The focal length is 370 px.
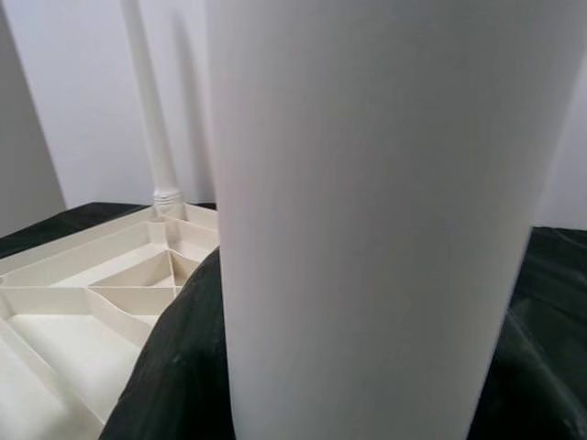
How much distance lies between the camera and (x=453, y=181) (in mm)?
46

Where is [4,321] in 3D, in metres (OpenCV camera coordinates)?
(-0.298, 0.108, 0.380)

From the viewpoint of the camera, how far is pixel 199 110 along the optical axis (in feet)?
2.05

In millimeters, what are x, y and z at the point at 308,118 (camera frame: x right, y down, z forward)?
(2, -12, 46)

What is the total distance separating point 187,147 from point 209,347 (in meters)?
0.63

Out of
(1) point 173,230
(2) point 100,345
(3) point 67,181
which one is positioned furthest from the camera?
(3) point 67,181

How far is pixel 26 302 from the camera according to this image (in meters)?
0.39

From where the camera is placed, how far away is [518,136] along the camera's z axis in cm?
4.6

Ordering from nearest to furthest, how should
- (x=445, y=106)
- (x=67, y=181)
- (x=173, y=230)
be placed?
(x=445, y=106), (x=173, y=230), (x=67, y=181)

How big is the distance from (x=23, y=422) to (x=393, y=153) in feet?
1.05

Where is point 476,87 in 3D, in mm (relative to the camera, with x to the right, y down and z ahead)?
(21, -15, 42)

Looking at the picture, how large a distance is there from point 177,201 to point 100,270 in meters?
0.17

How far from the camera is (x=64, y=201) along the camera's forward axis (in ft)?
2.71

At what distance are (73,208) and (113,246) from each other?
0.36 meters

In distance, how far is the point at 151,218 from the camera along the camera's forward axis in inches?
23.34

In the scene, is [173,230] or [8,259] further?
[173,230]

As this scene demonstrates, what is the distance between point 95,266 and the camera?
506 mm

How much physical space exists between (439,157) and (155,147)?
1.952 feet

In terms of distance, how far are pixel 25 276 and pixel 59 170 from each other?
44.9cm

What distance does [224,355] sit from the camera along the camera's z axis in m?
0.06

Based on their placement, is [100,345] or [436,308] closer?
[436,308]

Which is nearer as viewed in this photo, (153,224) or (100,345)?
(100,345)

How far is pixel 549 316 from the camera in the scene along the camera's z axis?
1.245ft
